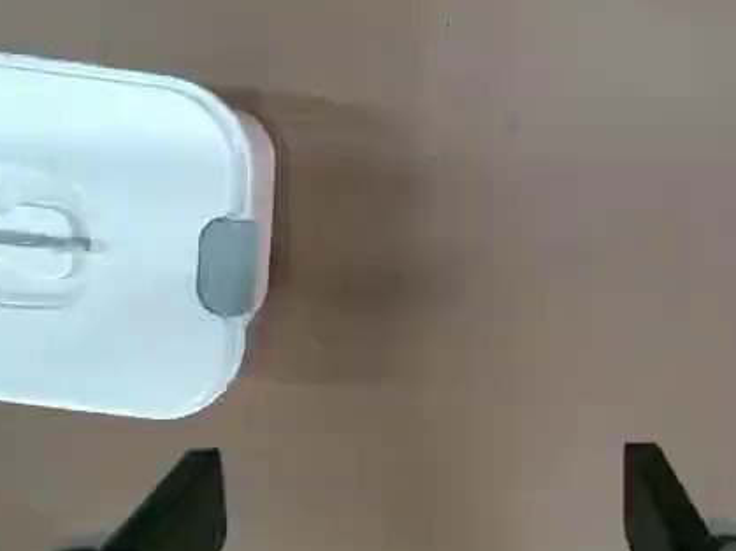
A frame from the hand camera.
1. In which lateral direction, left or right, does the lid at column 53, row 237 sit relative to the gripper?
Left.
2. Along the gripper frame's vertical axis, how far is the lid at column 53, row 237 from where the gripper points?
2 mm up.
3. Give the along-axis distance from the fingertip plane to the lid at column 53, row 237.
Roughly 301 mm.
